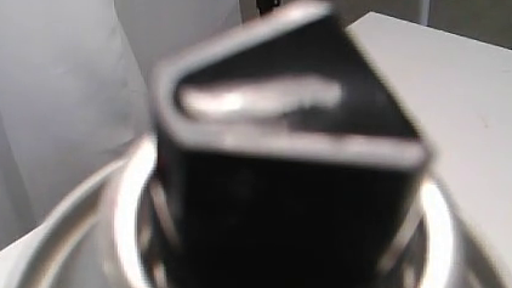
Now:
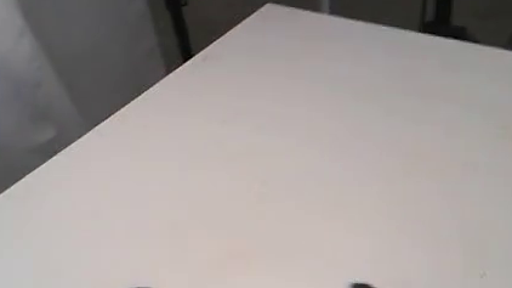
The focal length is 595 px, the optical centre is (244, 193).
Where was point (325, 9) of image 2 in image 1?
[424, 20]
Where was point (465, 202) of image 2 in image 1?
out of view
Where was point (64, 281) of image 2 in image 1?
out of view
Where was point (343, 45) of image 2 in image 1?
[459, 69]
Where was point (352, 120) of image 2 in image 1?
[468, 159]
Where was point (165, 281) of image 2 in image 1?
out of view
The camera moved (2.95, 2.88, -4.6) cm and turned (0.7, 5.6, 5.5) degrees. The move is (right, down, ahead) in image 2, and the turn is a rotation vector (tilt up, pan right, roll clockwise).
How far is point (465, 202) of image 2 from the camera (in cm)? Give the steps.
Same point in image 1: out of view, so can't triangulate
Estimated depth ≈ 44.4 cm
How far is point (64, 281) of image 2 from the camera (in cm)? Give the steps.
Same point in image 1: out of view, so can't triangulate
Estimated depth ≈ 44.0 cm
